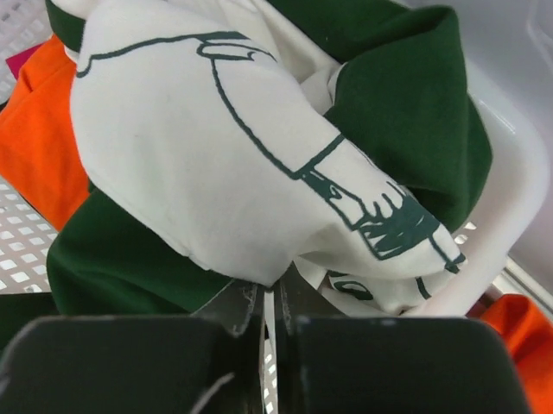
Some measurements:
How far does the camera sit from pixel (132, 172)? Round it. 0.11 metres.
Checking: how far is pixel (366, 115) from my camera right now? Round it. 0.13 metres.
If you stretched a string from pixel (205, 218) straight to pixel (104, 229), how long would it be? Round it. 0.08 metres.
Less than 0.13 metres from the camera: is that where pixel (60, 137) is? No.
